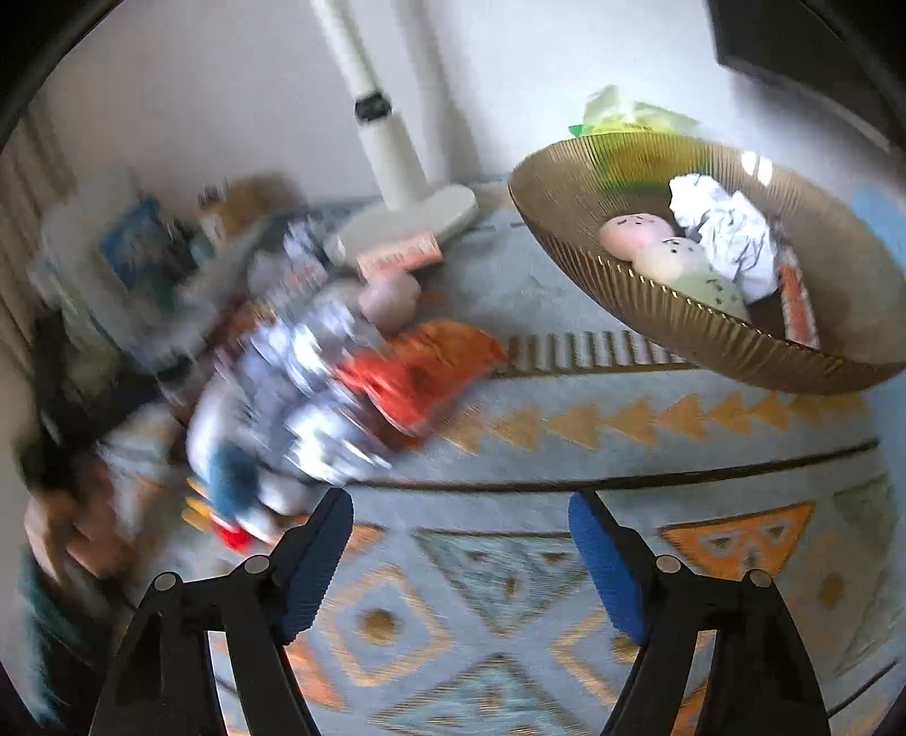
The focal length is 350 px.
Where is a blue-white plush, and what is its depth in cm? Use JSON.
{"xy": [232, 470], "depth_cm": 13.2}
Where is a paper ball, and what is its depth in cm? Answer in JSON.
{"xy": [724, 232], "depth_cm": 13.8}
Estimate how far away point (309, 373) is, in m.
0.155
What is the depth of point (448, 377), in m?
0.148
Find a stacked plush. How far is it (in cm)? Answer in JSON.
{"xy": [673, 258], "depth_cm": 15.0}
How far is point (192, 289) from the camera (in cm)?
33.8
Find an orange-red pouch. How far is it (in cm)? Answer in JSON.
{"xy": [419, 368], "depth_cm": 13.9}
